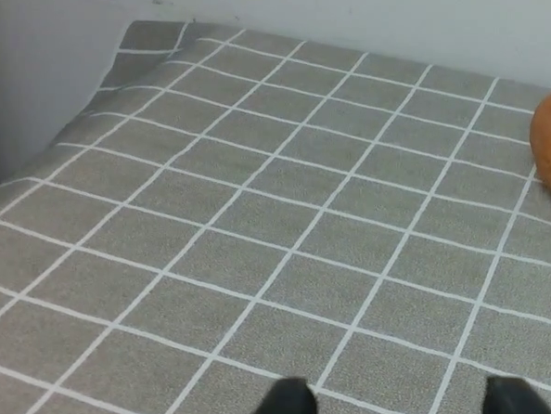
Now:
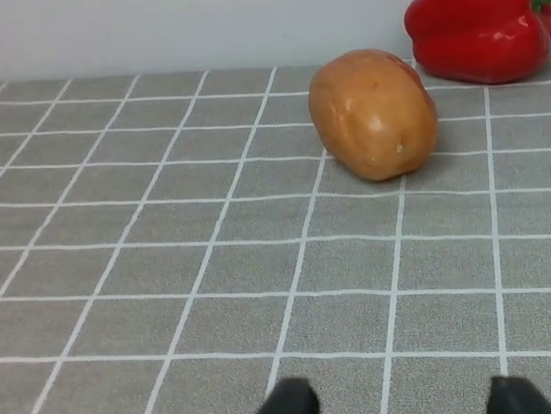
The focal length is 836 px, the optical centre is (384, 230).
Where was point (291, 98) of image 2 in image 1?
[509, 112]
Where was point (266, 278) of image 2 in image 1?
[455, 280]
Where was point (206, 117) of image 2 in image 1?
[423, 109]
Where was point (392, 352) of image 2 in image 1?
out of view
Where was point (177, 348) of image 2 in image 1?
[361, 322]
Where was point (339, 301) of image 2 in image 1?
[523, 324]
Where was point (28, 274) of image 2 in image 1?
[237, 212]
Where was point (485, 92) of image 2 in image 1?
out of view
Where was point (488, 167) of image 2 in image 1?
out of view
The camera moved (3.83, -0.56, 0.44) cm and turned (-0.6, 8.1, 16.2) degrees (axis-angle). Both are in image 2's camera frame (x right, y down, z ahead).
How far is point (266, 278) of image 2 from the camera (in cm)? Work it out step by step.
Match in image 1: (455, 280)
Lens distortion: small
With the camera's turn undone = (455, 280) rotated by (0.6, -8.1, -16.2) degrees = (348, 266)
Parallax in x = 348 − 266 = 82 px
Pixels from centre = 348 − 384 = -36 px
Depth = (focal length × move right − pixels from centre × move ahead) ÷ parallax = (836 × 3.83 − (-36) × 0.44) ÷ 82 = (3201.88 − (-15.84)) ÷ 82 = 3217.72 ÷ 82 = 39.2 cm
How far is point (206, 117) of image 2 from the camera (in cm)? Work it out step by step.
Match in image 1: (423, 109)
Lens distortion: small
With the camera's turn undone = (423, 109) rotated by (0.6, -8.1, -16.2) degrees = (269, 110)
Parallax in x = 269 − 206 = 63 px
Pixels from centre = 269 − 384 = -115 px
Depth = (focal length × move right − pixels from centre × move ahead) ÷ parallax = (836 × 3.83 − (-115) × 0.44) ÷ 63 = (3201.88 − (-50.6)) ÷ 63 = 3252.48 ÷ 63 = 51.6 cm
